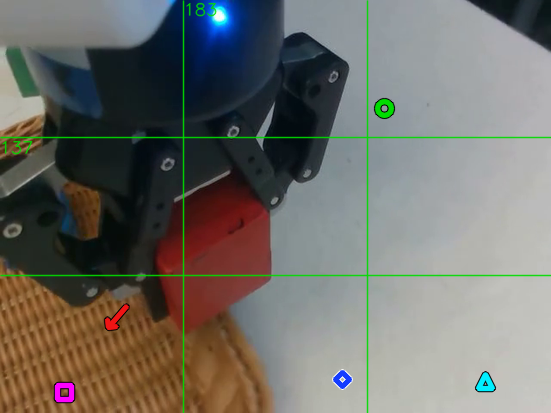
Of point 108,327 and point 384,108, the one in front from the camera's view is point 108,327.
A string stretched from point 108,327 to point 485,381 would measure 24.2 centimetres.
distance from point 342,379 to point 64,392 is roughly 16.9 centimetres
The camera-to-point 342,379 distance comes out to 33.2 centimetres.
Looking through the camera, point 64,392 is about 31.3 centimetres away.
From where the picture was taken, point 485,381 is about 33.3 centimetres away.
